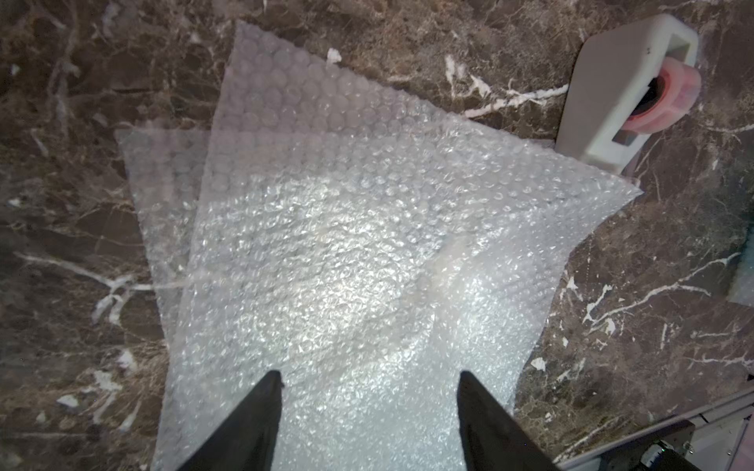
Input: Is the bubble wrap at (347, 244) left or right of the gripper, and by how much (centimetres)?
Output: Roughly 1.5 centimetres left.
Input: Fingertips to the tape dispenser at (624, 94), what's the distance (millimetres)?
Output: It's 251 millimetres.
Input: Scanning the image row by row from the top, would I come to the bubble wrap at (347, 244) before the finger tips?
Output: Yes.
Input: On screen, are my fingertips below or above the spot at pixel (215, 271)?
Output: In the photo, the fingertips are below the spot at pixel (215, 271).
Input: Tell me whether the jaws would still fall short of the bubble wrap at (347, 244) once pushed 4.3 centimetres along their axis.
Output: yes
